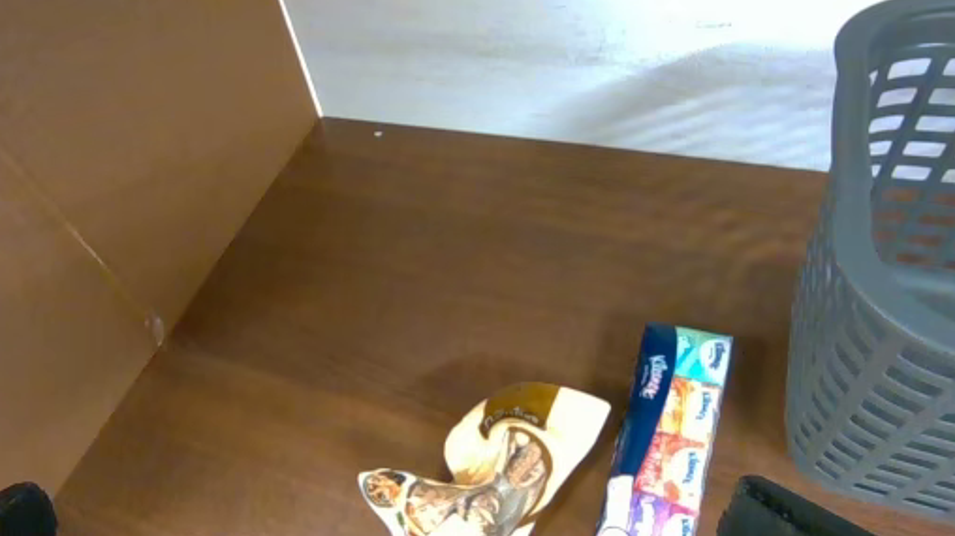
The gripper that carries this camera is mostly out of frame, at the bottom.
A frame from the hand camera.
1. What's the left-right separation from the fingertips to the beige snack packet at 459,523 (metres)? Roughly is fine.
0.03 metres to the right.
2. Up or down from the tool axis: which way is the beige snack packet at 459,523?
Down.
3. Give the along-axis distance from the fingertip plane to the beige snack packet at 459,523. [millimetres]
292 millimetres.
